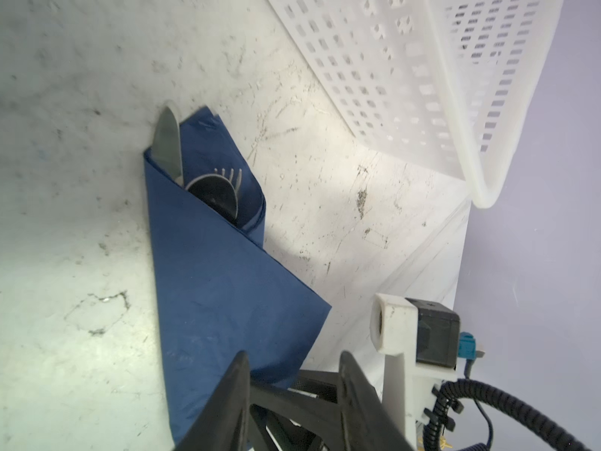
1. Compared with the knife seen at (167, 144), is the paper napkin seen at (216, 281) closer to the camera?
No
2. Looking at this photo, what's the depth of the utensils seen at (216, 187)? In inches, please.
5.7 inches
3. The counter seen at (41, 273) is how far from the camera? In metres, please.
0.109 metres
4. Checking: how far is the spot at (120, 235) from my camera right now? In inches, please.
5.0 inches
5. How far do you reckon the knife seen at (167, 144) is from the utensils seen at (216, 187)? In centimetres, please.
3.2 centimetres
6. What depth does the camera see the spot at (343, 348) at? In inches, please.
10.8 inches
